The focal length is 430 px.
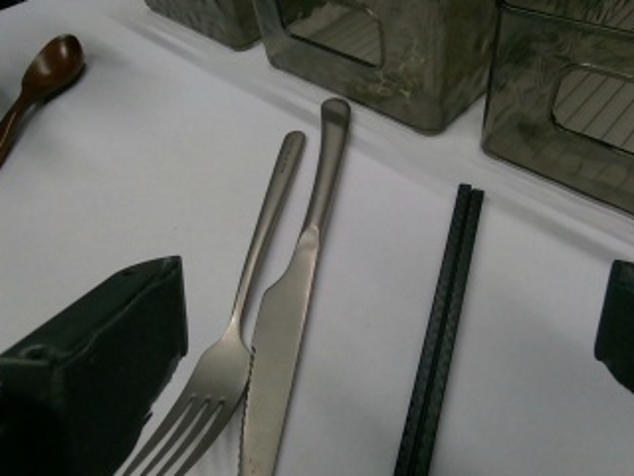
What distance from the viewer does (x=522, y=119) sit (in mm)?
191

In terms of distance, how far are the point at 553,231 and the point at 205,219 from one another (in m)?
0.168

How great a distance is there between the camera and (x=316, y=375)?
16.3 centimetres

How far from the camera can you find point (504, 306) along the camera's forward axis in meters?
0.165

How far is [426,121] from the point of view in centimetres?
23.2

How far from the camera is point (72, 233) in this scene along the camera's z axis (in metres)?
0.240

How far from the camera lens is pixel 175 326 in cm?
8.4

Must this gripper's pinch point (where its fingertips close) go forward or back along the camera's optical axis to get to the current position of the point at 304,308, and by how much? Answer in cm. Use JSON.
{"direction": "forward", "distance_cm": 7.0}

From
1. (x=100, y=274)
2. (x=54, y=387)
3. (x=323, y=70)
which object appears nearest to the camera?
(x=54, y=387)

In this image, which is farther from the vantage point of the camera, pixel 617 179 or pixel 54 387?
pixel 617 179

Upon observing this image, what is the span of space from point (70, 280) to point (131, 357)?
173 mm

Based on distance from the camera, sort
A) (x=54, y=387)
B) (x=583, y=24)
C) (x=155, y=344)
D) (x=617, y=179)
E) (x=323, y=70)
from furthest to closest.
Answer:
(x=323, y=70)
(x=617, y=179)
(x=583, y=24)
(x=155, y=344)
(x=54, y=387)

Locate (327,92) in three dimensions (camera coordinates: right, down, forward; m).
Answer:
(0.008, -0.095, 0.280)

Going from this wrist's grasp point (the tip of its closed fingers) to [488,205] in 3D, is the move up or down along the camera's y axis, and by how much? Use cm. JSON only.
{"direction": "up", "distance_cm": 2.2}

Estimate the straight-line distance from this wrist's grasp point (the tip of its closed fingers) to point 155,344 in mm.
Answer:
58

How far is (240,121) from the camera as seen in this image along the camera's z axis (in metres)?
0.276

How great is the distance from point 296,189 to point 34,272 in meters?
0.138

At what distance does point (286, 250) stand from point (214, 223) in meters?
0.044

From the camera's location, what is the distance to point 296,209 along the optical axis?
22.1 cm

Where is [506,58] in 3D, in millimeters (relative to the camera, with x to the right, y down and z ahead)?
(81, -77, 179)

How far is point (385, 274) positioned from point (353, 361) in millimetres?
41

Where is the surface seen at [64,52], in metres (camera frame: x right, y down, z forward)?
(-0.194, -0.143, 0.343)

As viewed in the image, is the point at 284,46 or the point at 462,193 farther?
the point at 284,46

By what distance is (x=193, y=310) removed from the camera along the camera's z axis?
0.633ft

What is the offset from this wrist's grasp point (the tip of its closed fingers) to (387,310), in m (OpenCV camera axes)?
(0.012, 0.023, 0.063)

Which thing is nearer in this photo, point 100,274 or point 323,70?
point 100,274
